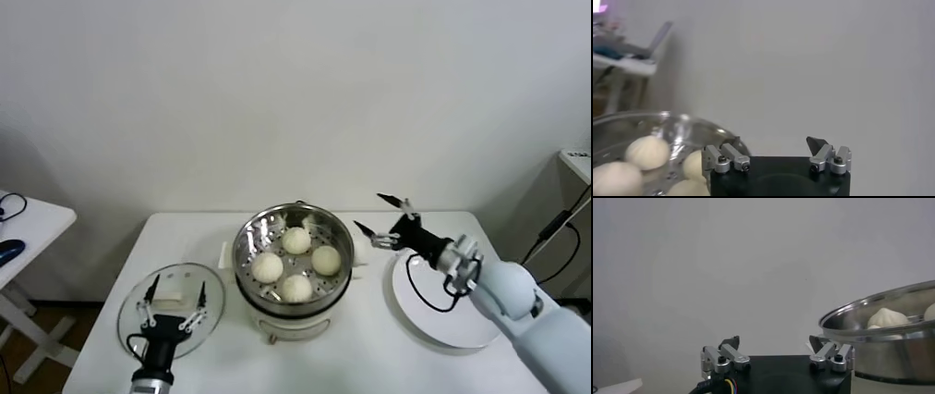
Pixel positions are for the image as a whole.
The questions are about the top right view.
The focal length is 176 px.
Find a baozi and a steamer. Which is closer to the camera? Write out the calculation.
Baozi: at (647, 151), depth: about 33.4 cm
Steamer: at (672, 120), depth: about 44.3 cm
Compare the depths: 33.4 < 44.3
Closer to the camera: baozi
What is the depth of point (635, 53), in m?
0.832
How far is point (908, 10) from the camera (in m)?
0.382
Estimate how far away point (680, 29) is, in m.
1.120
